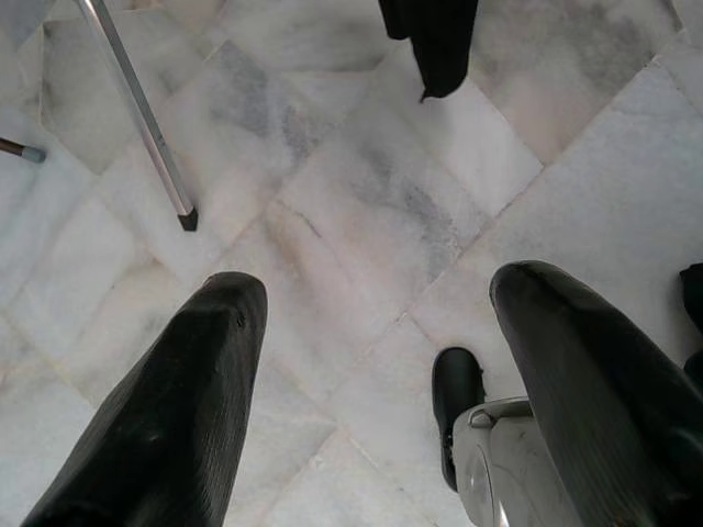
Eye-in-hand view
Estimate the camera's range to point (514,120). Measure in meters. The camera is 0.664 meters from point (514,120).
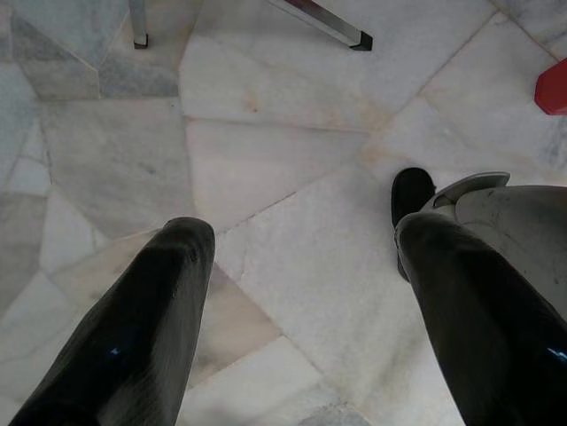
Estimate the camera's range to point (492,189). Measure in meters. The camera is 0.294 meters from point (492,189).
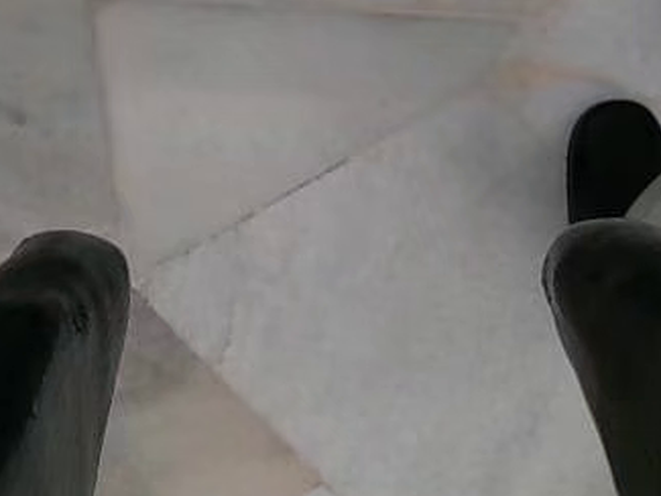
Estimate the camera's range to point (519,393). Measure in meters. The camera is 0.646 meters from point (519,393).
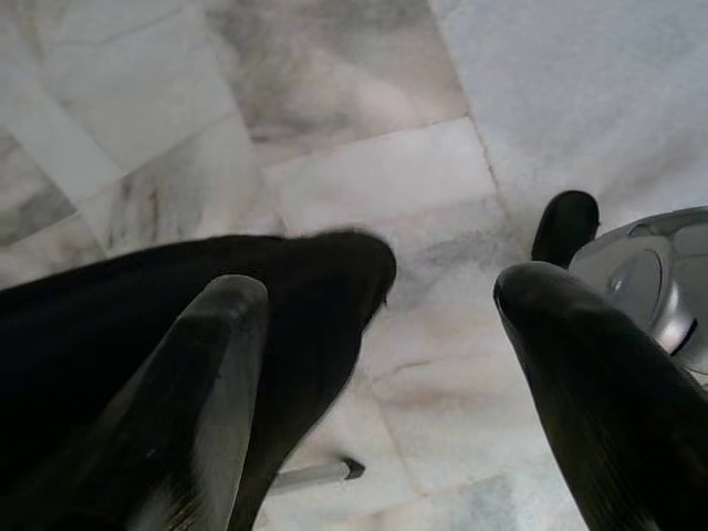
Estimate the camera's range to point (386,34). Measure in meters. The camera is 0.605 meters from point (386,34).
